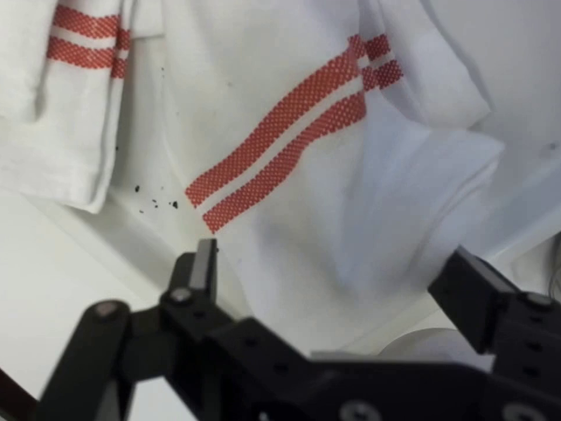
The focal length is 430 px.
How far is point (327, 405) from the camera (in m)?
0.073
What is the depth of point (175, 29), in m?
0.181
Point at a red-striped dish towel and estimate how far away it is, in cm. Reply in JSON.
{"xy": [333, 192], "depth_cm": 16.3}
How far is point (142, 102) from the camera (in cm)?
22.7
